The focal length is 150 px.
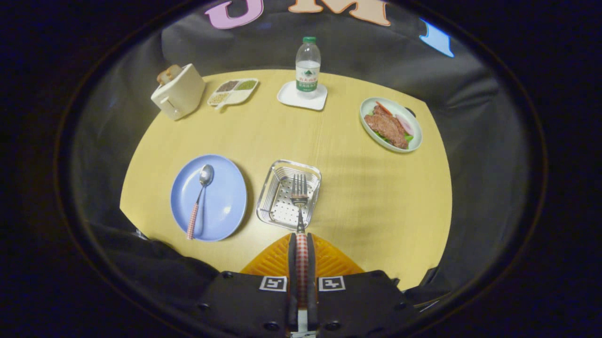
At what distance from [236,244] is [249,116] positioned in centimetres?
37.2

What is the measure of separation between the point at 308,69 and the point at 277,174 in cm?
30.1

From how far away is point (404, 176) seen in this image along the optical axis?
328 millimetres

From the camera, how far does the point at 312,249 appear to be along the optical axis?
0.361ft

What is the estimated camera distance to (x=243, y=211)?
0.864ft

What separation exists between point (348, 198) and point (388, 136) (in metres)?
0.206

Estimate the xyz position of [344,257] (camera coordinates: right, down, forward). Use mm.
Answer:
(29, 69, 95)

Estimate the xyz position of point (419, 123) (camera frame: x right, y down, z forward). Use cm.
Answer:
(40.5, -21.0, 39.9)

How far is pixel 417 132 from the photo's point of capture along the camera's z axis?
356mm

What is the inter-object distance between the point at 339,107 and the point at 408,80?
40.5cm

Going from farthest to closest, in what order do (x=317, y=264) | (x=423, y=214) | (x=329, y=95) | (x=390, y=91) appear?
(x=390, y=91) → (x=329, y=95) → (x=423, y=214) → (x=317, y=264)

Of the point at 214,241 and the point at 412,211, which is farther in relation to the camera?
the point at 412,211

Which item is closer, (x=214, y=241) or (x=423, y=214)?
(x=214, y=241)

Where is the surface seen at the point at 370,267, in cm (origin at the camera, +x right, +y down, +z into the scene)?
(14.1, 22.8, 25.1)

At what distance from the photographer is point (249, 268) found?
0.079 m

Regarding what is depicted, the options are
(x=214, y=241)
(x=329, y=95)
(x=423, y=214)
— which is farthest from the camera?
(x=329, y=95)

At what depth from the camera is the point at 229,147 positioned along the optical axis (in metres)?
0.344

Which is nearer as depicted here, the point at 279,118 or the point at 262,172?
the point at 262,172

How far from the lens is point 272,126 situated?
14.44 inches

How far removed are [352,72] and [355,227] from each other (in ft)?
2.103

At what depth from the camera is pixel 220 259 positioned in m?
0.246

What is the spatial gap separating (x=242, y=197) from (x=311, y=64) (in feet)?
1.258

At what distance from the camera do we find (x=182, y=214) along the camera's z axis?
0.262 metres
